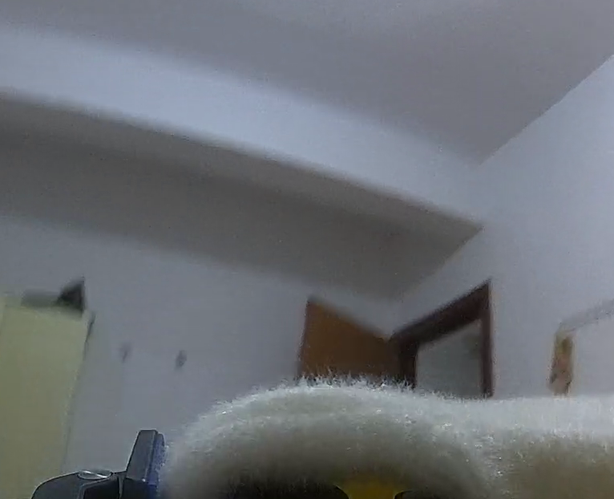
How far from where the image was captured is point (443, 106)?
249.5 centimetres

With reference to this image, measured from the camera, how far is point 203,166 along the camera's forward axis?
2.461 m

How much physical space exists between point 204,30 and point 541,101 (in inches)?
55.68

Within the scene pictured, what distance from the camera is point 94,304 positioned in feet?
8.155

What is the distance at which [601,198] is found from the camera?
80.62 inches

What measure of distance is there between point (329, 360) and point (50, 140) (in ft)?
5.300

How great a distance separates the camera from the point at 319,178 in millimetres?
2494

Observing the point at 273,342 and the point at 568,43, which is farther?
the point at 273,342

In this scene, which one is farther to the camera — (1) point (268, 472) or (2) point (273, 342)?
(2) point (273, 342)

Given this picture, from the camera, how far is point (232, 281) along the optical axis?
2.778 metres

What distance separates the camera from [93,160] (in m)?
2.665

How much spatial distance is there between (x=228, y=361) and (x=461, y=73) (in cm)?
159.4

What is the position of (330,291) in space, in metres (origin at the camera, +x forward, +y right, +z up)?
(2.975, 0.118, -0.205)

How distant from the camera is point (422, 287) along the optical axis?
3.070 metres

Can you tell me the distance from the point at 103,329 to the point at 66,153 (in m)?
0.847

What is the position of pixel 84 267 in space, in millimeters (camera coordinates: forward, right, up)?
(2518, -972, -70)

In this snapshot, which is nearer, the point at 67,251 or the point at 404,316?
the point at 67,251
